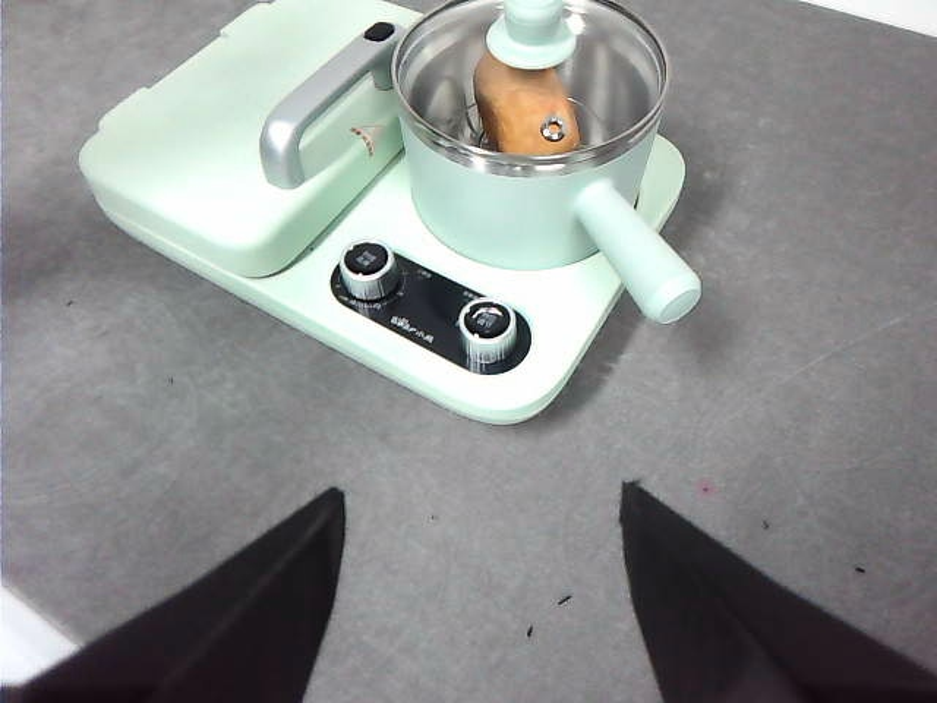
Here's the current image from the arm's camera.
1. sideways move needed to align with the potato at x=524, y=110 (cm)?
Right: 2.5 cm.
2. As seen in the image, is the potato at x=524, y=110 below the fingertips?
Nope.
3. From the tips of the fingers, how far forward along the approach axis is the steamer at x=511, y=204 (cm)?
Around 26.6 cm.
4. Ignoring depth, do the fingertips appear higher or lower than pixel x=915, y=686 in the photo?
Higher.
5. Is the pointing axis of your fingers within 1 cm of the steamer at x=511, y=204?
Nope.
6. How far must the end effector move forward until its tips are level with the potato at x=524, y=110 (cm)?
Around 29.7 cm.
